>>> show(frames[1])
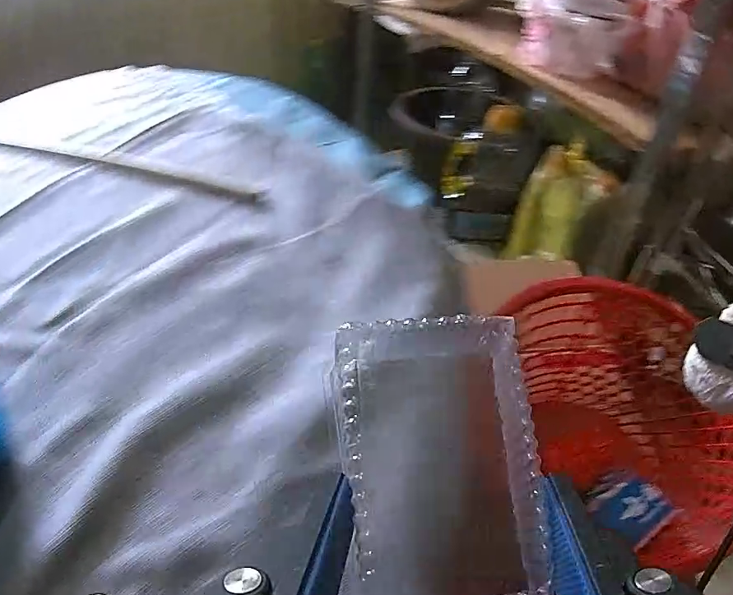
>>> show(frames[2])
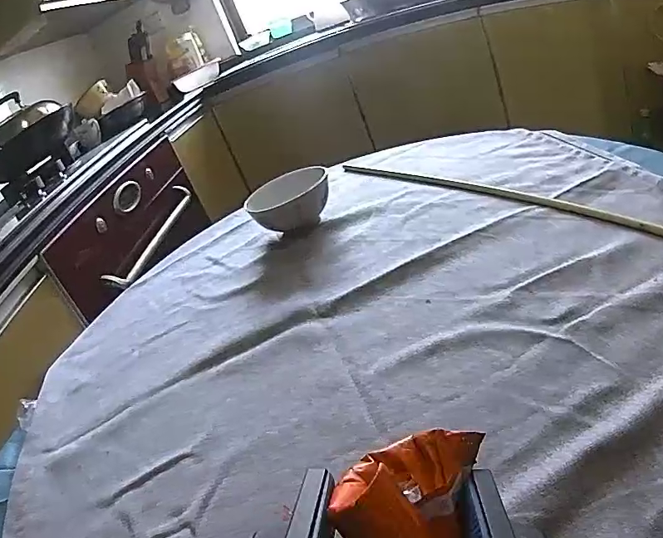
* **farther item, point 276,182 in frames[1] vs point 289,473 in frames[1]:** Point 276,182 in frames[1]
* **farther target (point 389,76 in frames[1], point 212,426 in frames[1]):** Point 389,76 in frames[1]
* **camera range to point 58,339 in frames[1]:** 26 cm
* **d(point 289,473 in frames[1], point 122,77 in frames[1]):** 55 cm
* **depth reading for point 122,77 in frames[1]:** 54 cm
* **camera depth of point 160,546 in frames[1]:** 18 cm
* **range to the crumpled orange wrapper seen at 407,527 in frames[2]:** 10 cm
